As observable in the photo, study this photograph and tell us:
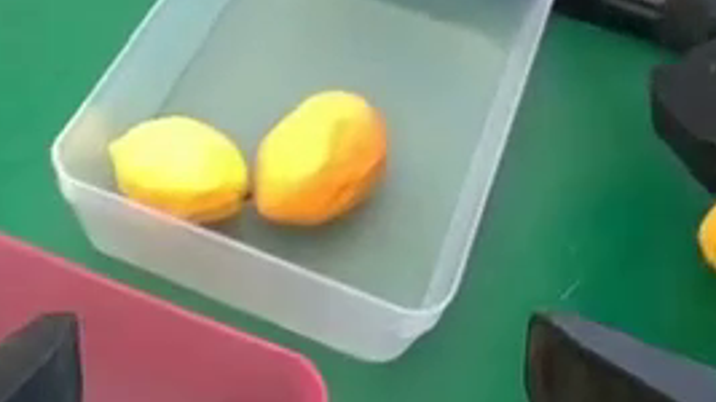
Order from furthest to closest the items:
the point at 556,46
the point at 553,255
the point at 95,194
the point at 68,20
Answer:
the point at 556,46 > the point at 68,20 > the point at 553,255 > the point at 95,194

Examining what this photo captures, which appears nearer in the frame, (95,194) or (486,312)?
(95,194)

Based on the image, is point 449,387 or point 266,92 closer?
point 449,387

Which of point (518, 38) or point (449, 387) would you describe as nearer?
point (449, 387)

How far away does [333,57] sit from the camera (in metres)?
0.522

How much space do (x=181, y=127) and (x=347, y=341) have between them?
5.12 inches

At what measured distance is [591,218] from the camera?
1.604 ft

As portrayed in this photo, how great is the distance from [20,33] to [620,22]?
371mm

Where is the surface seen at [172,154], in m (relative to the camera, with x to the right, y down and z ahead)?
(-0.089, -0.022, 0.407)

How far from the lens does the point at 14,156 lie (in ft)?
1.468

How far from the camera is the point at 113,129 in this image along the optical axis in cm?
42.6

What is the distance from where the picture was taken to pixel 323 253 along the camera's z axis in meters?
0.442

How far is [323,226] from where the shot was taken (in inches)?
17.71

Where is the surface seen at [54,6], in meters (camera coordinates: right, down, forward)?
(-0.187, -0.120, 0.515)

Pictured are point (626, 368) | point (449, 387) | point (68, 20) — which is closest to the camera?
point (626, 368)

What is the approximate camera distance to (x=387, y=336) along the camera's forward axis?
0.377m

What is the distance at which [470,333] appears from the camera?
433 mm

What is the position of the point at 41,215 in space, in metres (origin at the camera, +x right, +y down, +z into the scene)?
(-0.163, 0.008, 0.429)

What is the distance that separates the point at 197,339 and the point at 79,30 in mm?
247

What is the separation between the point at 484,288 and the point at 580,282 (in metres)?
0.051

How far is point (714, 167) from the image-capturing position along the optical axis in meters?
0.364

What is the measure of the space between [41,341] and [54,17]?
463 mm
